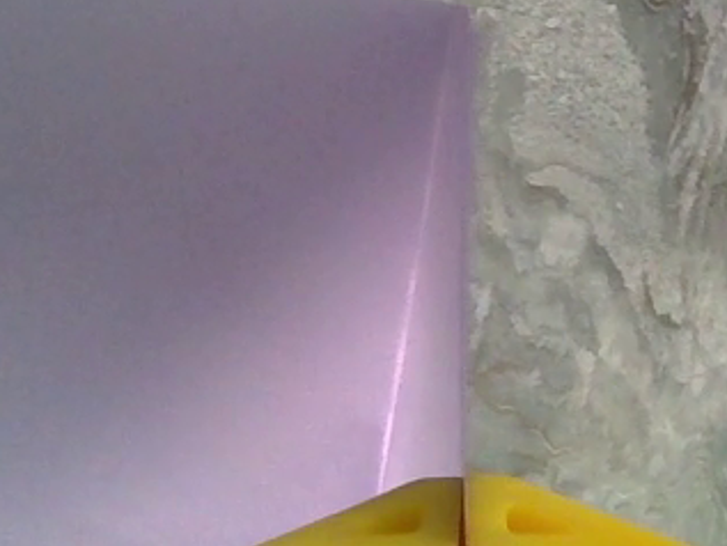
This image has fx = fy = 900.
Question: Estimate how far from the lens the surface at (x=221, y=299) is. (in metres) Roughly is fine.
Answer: Looks like 0.15 m.

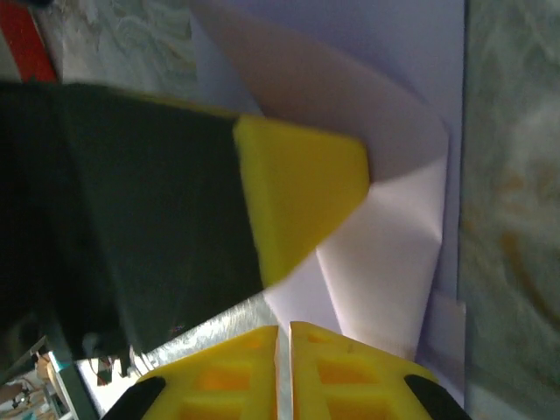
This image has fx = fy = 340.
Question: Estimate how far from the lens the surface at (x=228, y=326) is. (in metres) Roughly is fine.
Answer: Looks like 0.17 m.

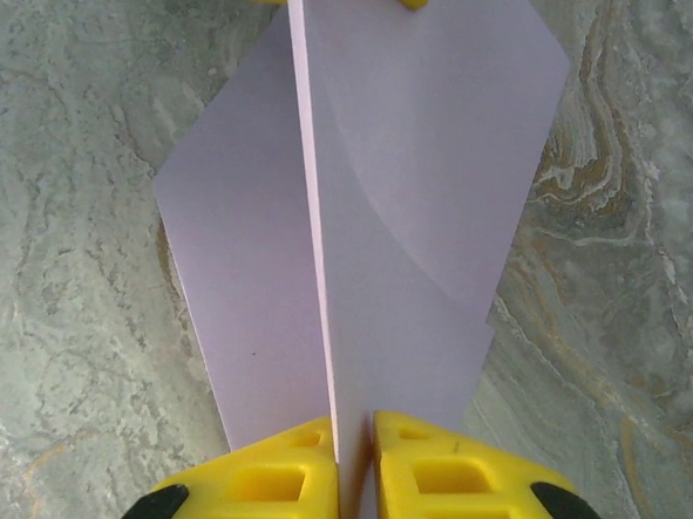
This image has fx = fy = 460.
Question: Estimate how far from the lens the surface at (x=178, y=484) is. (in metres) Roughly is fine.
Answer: Looks like 0.07 m.

